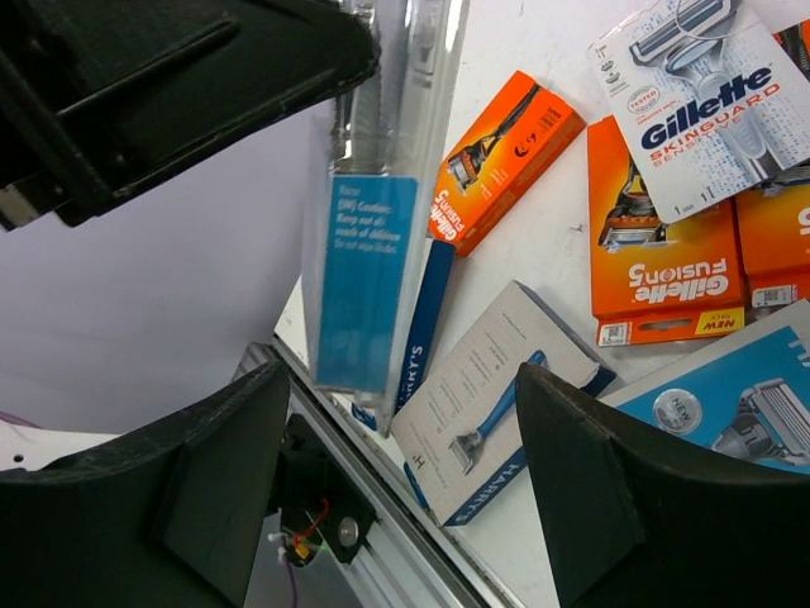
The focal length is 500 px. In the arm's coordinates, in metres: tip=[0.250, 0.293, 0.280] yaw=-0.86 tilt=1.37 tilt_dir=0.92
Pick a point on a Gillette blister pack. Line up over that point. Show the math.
Gillette blister pack: at (735, 398)
Going straight down, the gripper lands at: (392, 364)
Error right in the image ≈ 0.036 m
Error up in the image ≈ 0.022 m (as if seen from straight overhead; perspective puts the point's pixel below the landing spot)
Image right, in the arm's axes = (cos(yaw), sin(yaw)) = (cos(-0.86), sin(-0.86)) = (0.652, -0.758)
Image up, in the arm's axes = (-sin(yaw), cos(yaw)) = (0.758, 0.652)
Move = error right × image right + error up × image up = 0.036 × (0.652, -0.758) + 0.022 × (0.758, 0.652) = (0.040, -0.013) m
New position = tip + move = (0.250, 0.293) + (0.040, -0.013) = (0.290, 0.280) m
Length of the move = √(0.040² + (-0.013)²) = 0.042 m
Lined up to begin with (within 0.02 m)? 0.042 ≥ 0.02, so no
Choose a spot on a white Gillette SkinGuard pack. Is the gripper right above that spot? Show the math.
White Gillette SkinGuard pack: at (710, 100)
Going straight down, the gripper lands at: (392, 364)
Error right in the image ≈ 0.072 m
Error up in the image ≈ 0.219 m
Image right, in the arm's axes = (cos(yaw), sin(yaw)) = (cos(-0.86), sin(-0.86)) = (0.652, -0.758)
Image up, in the arm's axes = (-sin(yaw), cos(yaw)) = (0.758, 0.652)
Move = error right × image right + error up × image up = 0.072 × (0.652, -0.758) + 0.219 × (0.758, 0.652) = (0.213, 0.088) m
New position = tip + move = (0.250, 0.293) + (0.213, 0.088) = (0.463, 0.381) m
Length of the move = √(0.213² + 0.088²) = 0.230 m
Lined up (within 0.02 m)? 0.230 ≥ 0.02, so no
